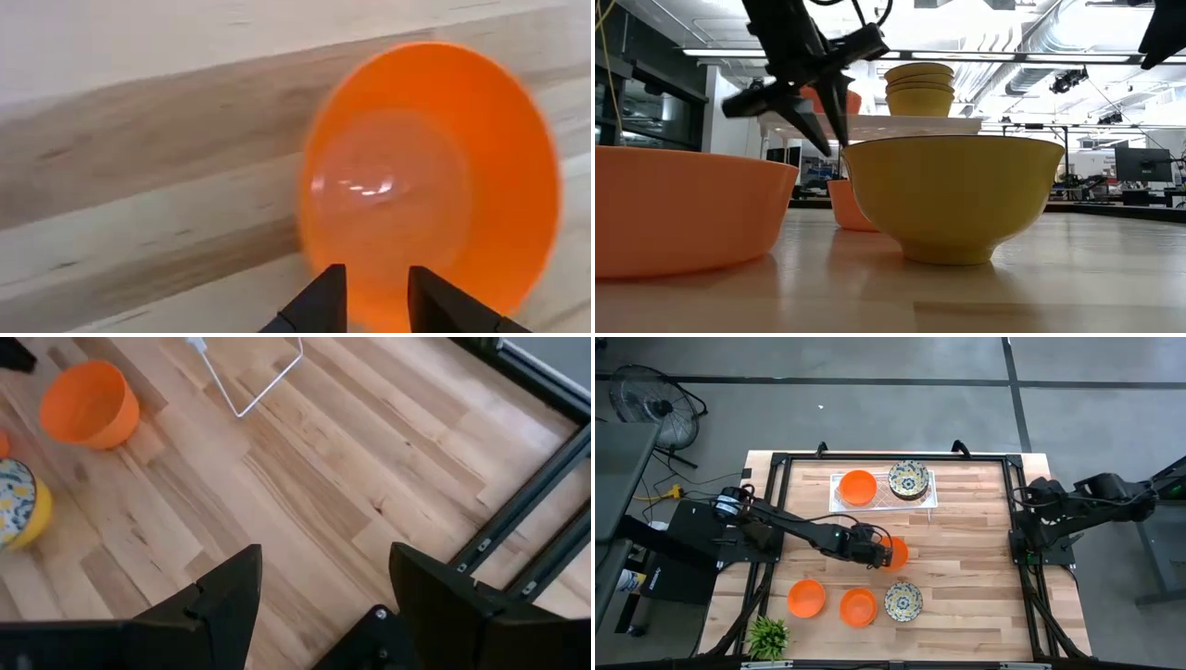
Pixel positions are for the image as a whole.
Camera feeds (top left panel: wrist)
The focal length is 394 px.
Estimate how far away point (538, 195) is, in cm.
18.0
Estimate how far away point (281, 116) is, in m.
0.178
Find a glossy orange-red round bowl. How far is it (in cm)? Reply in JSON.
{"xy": [429, 188], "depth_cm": 20.3}
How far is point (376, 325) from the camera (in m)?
0.160
